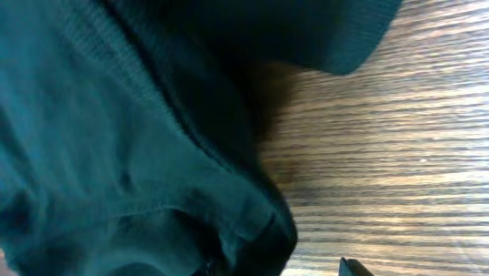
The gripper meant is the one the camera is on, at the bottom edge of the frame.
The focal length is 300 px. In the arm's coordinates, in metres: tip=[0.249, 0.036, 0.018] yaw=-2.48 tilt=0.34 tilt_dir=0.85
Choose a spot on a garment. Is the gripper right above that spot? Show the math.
Garment: at (140, 194)
Where the gripper would land: (312, 215)
Gap right in the picture ≈ -0.084 m
Gap up in the picture ≈ -0.005 m (measured parallel to the ground, though from here the point appears above the landing spot)
Picture right, in the arm's axes = (cos(yaw), sin(yaw)) = (cos(-2.48), sin(-2.48)) = (-0.789, -0.614)
Picture up, in the arm's axes = (-sin(yaw), cos(yaw)) = (0.614, -0.789)
Move = gap right · picture right + gap up · picture up = -0.084 · (-0.789, -0.614) + (-0.005) · (0.614, -0.789) = (0.063, 0.056) m
Goal = tip + move = (0.249, 0.036) + (0.063, 0.056) = (0.312, 0.092) m
Distance to move = √(0.063² + 0.056²) = 0.084 m
Lined up (within 0.02 m)? 0.084 ≥ 0.02, so no
